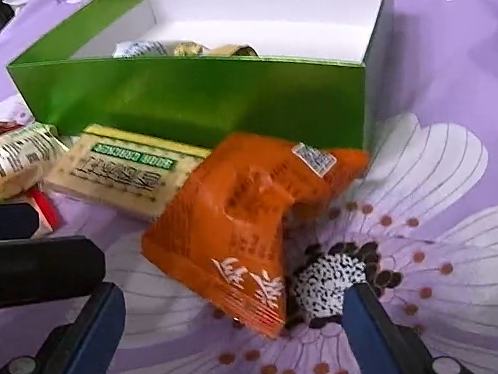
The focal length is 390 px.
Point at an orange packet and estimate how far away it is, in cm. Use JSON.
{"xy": [217, 236], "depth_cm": 14.8}
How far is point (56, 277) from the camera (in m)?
0.099
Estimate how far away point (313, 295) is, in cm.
16.3
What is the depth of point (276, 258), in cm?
14.1
